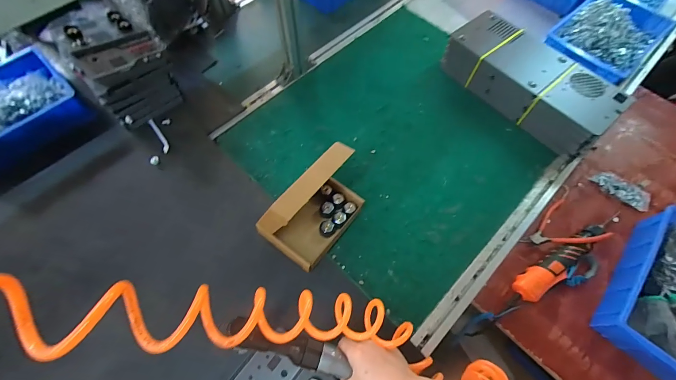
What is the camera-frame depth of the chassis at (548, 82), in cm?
74.0
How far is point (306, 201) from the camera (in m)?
0.497
